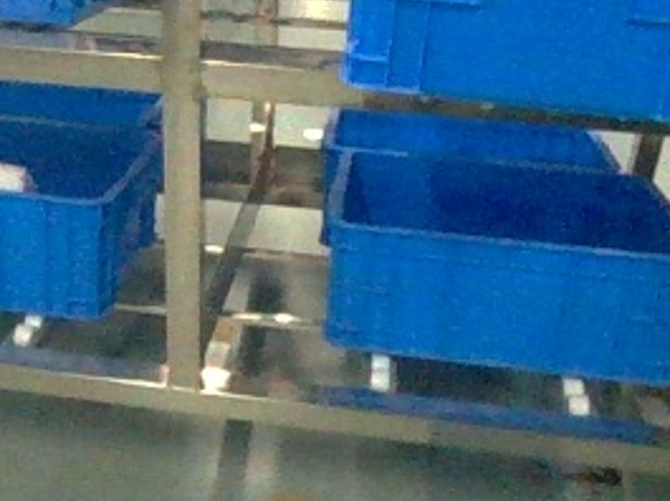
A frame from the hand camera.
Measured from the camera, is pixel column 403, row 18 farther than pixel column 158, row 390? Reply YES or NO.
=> NO
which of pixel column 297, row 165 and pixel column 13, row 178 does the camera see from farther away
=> pixel column 297, row 165
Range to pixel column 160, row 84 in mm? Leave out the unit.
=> 962
